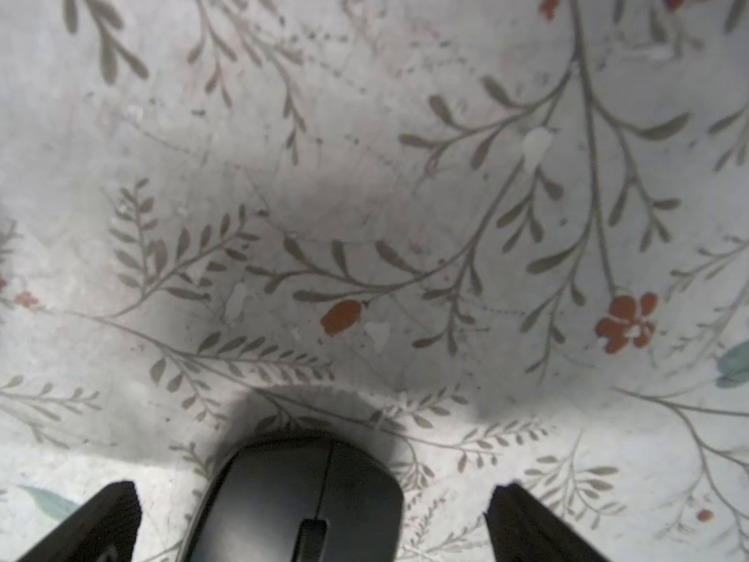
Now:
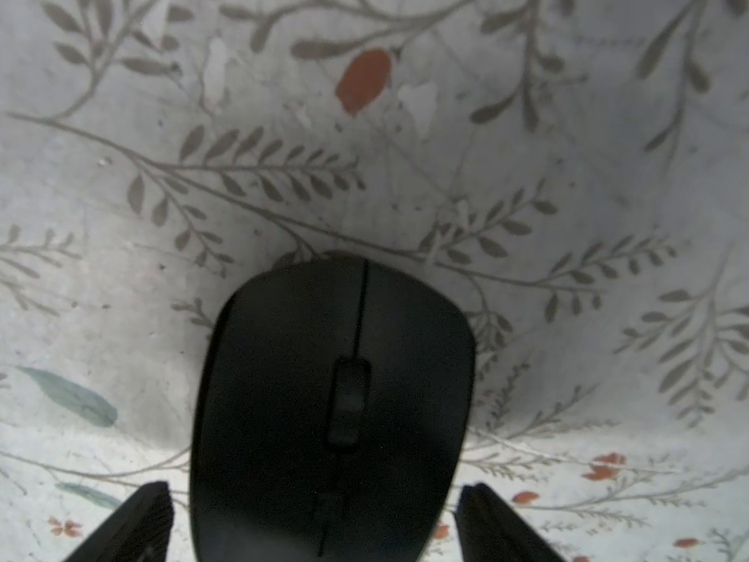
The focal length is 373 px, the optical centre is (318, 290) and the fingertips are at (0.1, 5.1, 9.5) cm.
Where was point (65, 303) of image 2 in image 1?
[77, 440]
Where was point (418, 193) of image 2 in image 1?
[372, 385]
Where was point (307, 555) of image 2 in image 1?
out of view
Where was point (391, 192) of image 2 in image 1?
[353, 383]
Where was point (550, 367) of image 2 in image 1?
[460, 502]
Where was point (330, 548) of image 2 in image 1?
out of view
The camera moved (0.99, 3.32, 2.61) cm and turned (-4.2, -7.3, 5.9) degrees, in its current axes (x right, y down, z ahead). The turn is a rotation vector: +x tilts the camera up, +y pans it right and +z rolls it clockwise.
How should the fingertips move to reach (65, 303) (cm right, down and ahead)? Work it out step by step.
In image 1: (77, 440)
Lens distortion: small, but non-square pixels can throw off triangulation
Estimated depth ≈ 8.6 cm
Right of the camera = (x - centre x) × depth / focal length = (65 - 318) × 8.6 / 373 = -5.8 cm
Down from the camera = (y - centre y) × depth / focal length = (303 - 290) × 8.6 / 373 = 0.3 cm
From the fingertips = (right, down, depth) - fingertips = (-5.8, 0.3, 8.6) - (0.1, 5.1, 9.5) = (-5.9, -4.8, -0.9) cm
Is that point where the fingertips would close? no
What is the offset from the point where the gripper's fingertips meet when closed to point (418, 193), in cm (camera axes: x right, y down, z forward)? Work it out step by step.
In image 1: (372, 385)
Lens distortion: small, but non-square pixels can throw off triangulation
Estimated depth ≈ 7.7 cm
Right of the camera ≈ 2.1 cm
Down from the camera ≈ -1.8 cm
From the fingertips = (right, down, depth) - fingertips = (2.1, -1.8, 7.7) - (0.1, 5.1, 9.5) = (2.0, -6.9, -1.8) cm
Is that point where the fingertips would close? no
